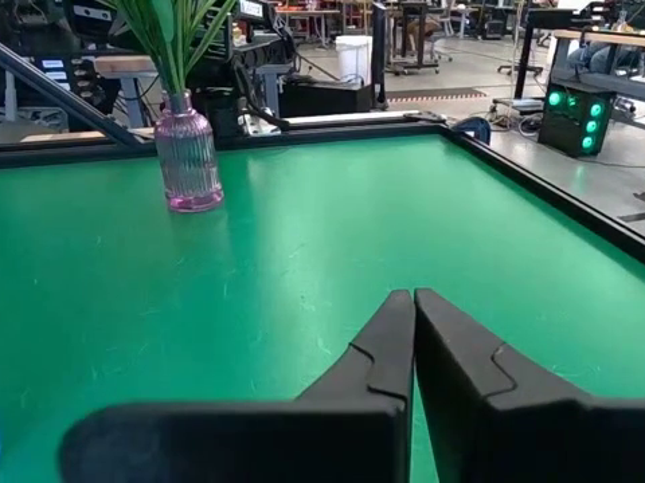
Depth estimate for the spot at 223,195, please.

~21 in

Depth estimate for the spot at 573,258, please.

~16 in

Depth estimate for the spot at 184,102, please.

~19 in

